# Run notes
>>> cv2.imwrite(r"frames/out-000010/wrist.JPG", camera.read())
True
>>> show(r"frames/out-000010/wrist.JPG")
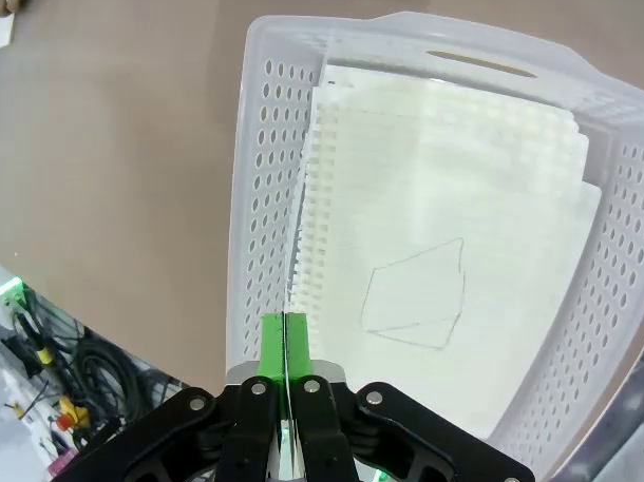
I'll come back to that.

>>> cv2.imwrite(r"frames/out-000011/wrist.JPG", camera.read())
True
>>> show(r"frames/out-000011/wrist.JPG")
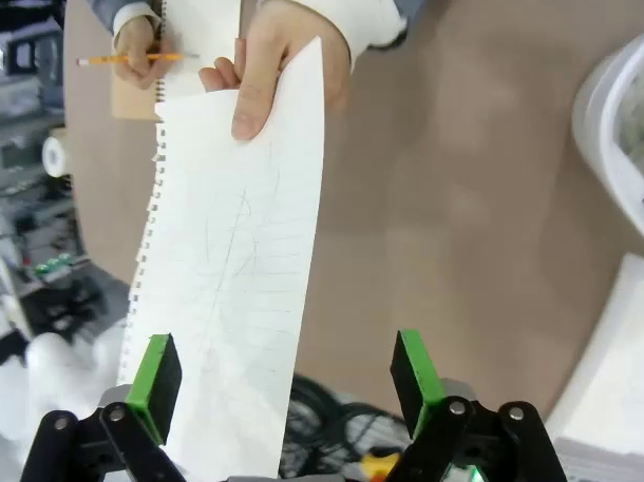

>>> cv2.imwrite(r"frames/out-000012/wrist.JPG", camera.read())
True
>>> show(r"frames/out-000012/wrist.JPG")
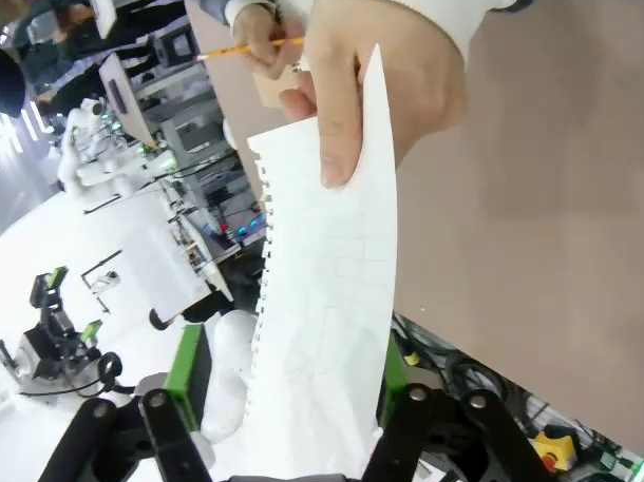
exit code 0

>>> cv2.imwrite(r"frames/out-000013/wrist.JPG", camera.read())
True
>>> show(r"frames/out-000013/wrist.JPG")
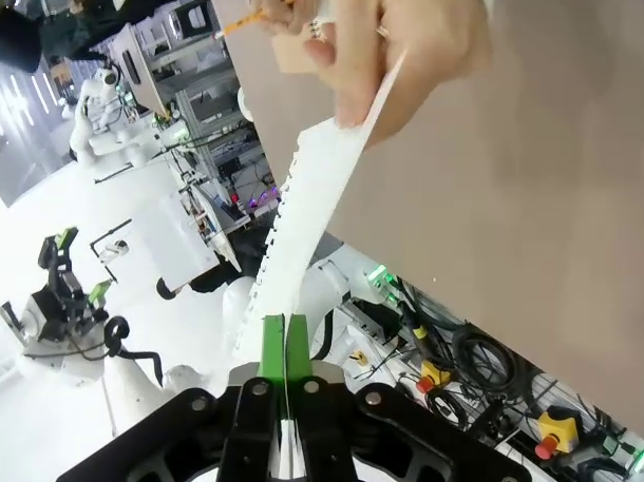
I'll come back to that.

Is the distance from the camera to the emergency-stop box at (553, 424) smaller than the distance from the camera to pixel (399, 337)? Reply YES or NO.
YES

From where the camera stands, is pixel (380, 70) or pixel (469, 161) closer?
pixel (380, 70)

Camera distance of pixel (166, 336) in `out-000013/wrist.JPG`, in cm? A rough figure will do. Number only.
311

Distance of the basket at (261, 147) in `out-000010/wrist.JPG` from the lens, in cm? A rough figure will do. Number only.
19

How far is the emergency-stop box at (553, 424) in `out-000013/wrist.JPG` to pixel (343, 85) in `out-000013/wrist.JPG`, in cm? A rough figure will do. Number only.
74

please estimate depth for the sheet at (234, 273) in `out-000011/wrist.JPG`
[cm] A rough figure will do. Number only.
18

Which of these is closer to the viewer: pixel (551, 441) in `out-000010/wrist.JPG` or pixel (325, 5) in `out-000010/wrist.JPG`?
pixel (551, 441) in `out-000010/wrist.JPG`

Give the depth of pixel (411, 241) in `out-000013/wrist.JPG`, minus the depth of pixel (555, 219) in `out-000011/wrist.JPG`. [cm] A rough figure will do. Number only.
24

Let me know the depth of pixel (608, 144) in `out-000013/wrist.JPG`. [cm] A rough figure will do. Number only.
23

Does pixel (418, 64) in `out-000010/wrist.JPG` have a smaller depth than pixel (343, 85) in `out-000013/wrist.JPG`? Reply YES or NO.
NO

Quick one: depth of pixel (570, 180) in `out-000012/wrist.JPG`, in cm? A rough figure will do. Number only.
26

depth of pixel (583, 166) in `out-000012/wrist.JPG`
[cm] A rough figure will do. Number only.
24

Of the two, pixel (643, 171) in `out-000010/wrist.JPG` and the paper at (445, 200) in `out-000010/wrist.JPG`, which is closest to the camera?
pixel (643, 171) in `out-000010/wrist.JPG`

